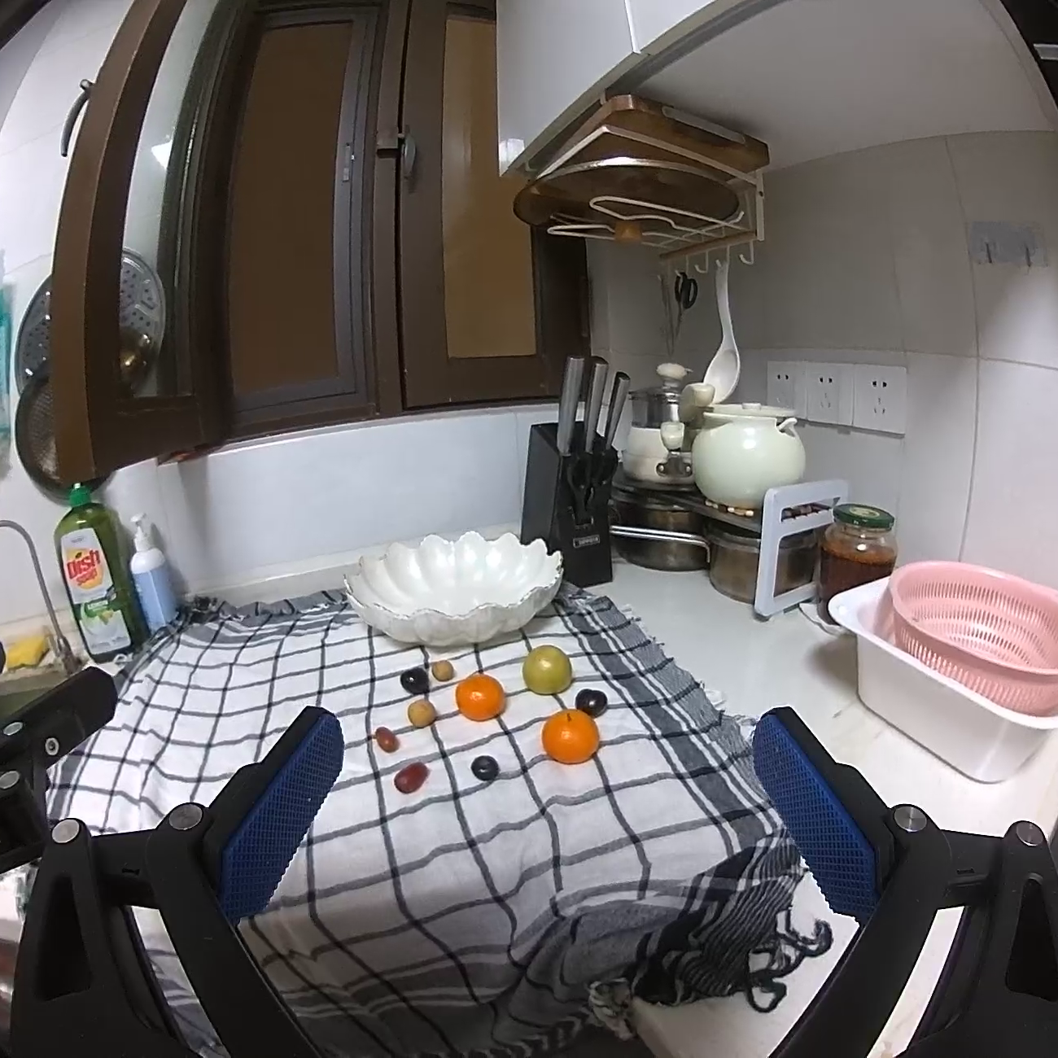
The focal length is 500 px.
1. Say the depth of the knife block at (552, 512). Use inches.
Approx. 27.1 in
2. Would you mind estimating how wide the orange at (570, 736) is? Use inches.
Approx. 1.8 in
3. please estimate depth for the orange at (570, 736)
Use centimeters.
Approx. 37.6 cm
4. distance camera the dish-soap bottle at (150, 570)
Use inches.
Approx. 21.7 in
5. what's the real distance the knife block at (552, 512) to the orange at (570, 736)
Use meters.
Approx. 0.373 m
